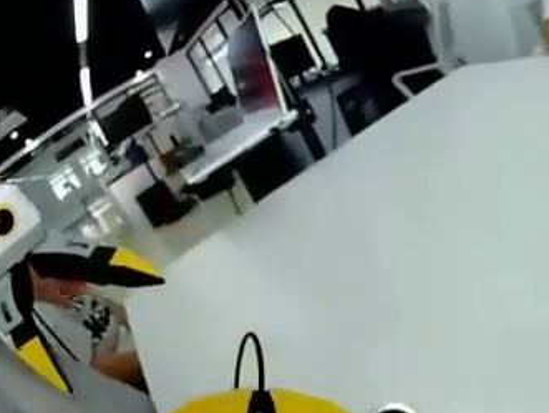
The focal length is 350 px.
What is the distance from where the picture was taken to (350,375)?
0.239 meters

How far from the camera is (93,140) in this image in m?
4.758

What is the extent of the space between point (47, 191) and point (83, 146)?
0.899 m

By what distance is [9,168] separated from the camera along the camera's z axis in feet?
14.126

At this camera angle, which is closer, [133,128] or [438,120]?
[438,120]

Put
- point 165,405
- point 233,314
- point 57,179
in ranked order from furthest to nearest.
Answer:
point 57,179, point 233,314, point 165,405

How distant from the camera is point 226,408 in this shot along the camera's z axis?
0.277 ft

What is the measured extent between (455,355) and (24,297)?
0.343 metres

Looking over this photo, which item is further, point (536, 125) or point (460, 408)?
point (536, 125)

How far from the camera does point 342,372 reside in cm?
24.6

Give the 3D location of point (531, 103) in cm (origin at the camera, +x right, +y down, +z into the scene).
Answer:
(46.1, -18.5, 48.6)

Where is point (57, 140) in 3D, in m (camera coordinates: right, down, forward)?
(-3.341, -1.041, 4.612)

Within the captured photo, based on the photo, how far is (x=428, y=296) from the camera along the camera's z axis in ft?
0.891

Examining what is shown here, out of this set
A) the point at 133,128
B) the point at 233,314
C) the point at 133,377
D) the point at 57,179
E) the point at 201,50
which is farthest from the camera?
the point at 201,50

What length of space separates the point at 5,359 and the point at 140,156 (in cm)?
377.2

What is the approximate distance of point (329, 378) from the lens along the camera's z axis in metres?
0.245

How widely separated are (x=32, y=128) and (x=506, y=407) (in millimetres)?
5857

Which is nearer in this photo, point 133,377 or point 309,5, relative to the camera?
point 133,377

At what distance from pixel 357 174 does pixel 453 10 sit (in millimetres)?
1853

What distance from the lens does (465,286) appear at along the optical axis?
25.9 cm

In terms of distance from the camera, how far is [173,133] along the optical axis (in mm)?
4673

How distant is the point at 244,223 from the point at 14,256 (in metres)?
0.414

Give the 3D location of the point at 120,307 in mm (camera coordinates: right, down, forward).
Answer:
(-397, 261, 818)
